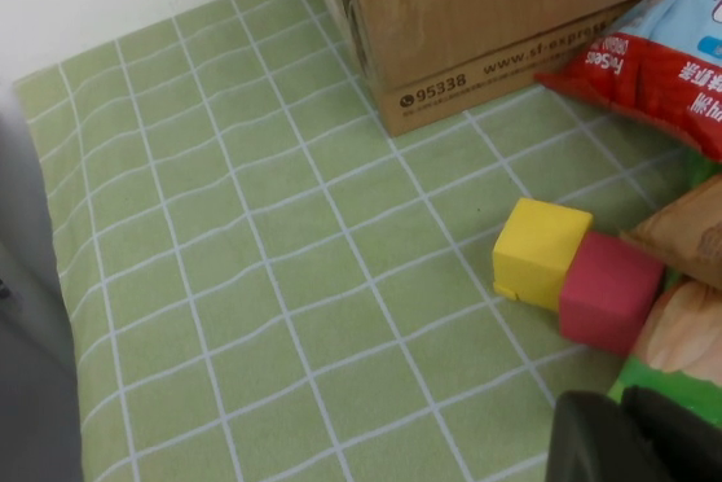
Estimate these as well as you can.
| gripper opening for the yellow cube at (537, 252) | 4 cm |
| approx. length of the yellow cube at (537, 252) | 5 cm |
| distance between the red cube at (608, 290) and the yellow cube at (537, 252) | 4 cm |
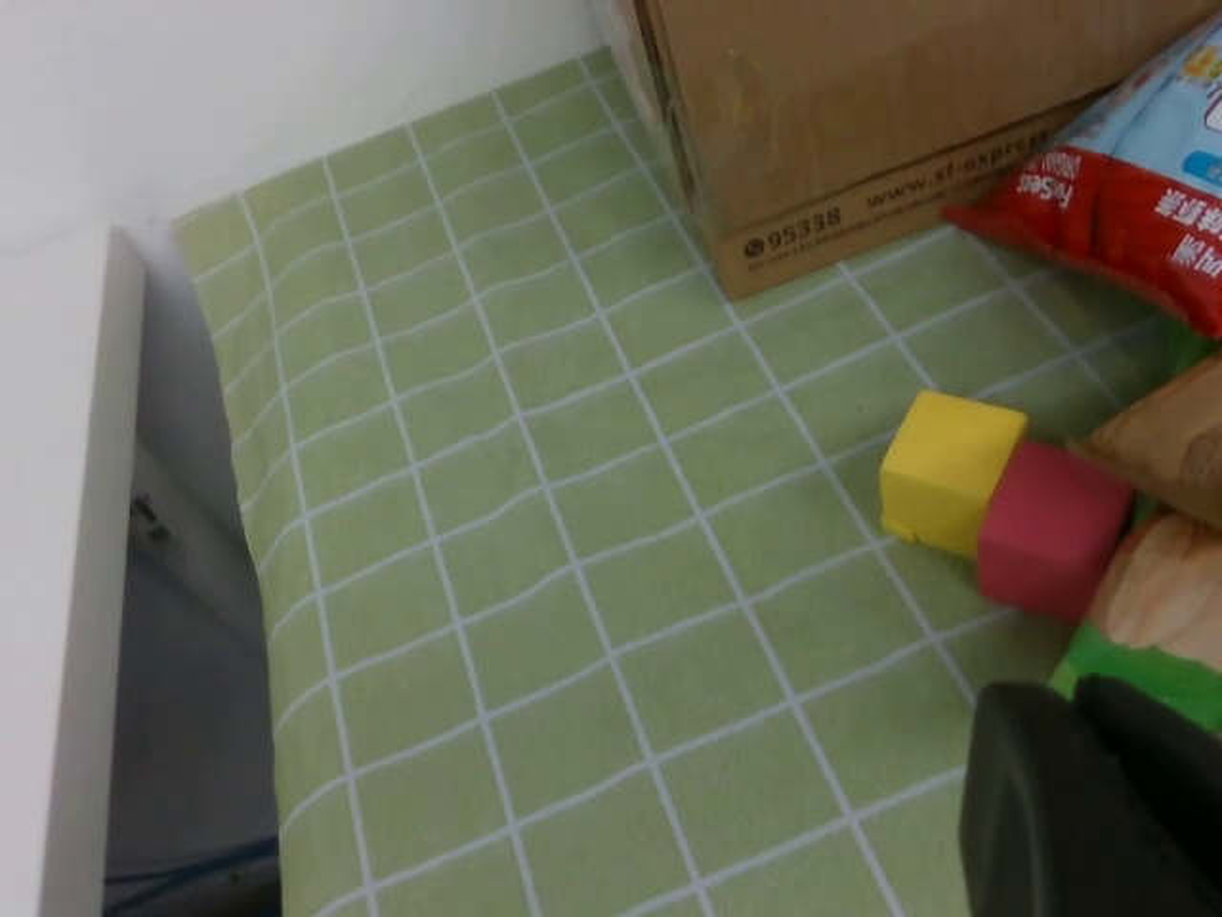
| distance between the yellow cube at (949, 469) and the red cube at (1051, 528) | 4 cm |
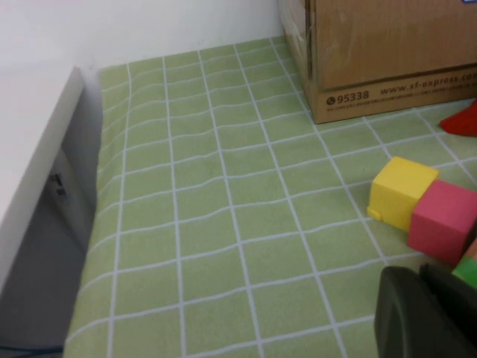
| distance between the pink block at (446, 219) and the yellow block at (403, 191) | 4 cm |
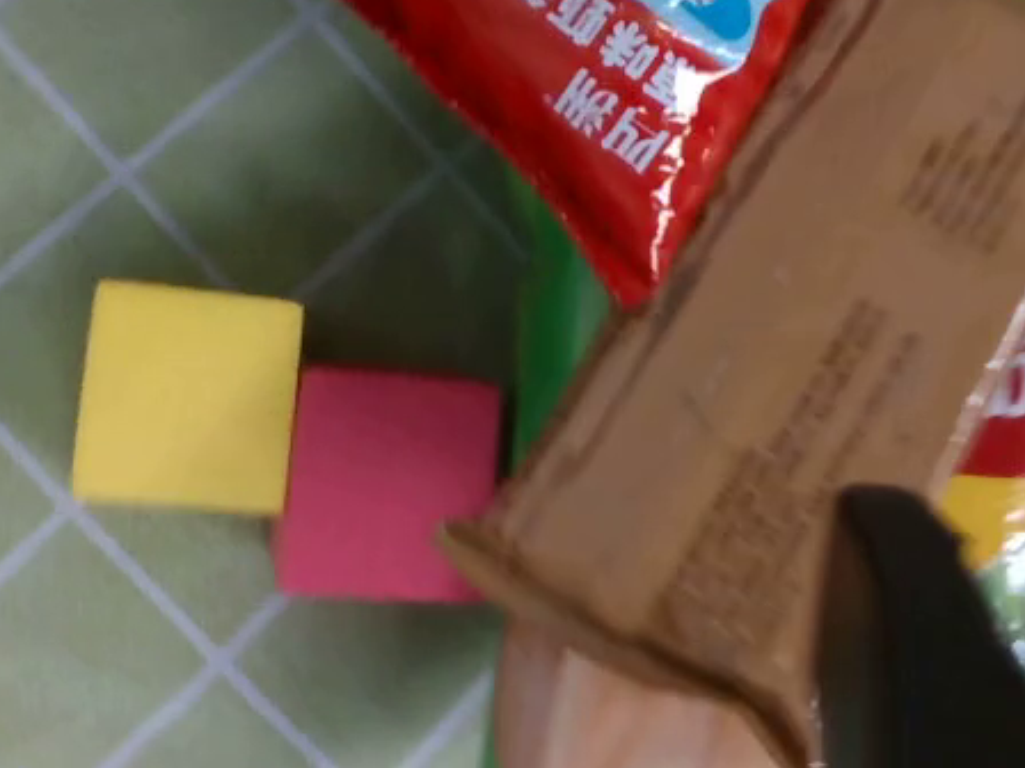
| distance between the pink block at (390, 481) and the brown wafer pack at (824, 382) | 8 cm |
